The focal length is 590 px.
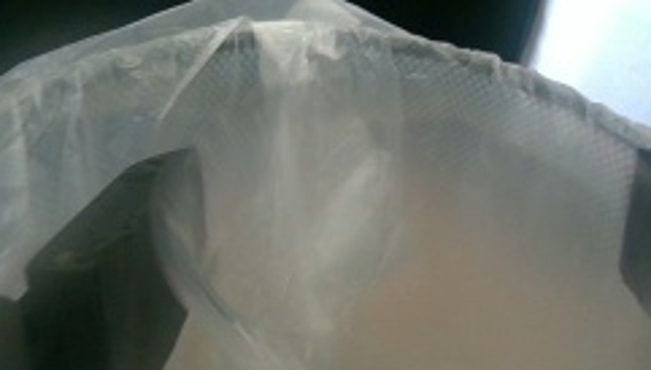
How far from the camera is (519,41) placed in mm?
1772

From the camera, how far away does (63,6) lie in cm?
107.3

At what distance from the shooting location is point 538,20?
174.1cm

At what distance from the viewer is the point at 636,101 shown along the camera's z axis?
1.64 meters

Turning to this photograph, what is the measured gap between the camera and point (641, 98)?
5.328 feet

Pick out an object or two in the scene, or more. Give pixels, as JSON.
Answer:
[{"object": "clear round cup", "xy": [428, 298]}]

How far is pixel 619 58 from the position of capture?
5.313ft

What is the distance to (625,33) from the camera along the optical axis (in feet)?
5.19

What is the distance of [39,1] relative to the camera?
104.4 cm
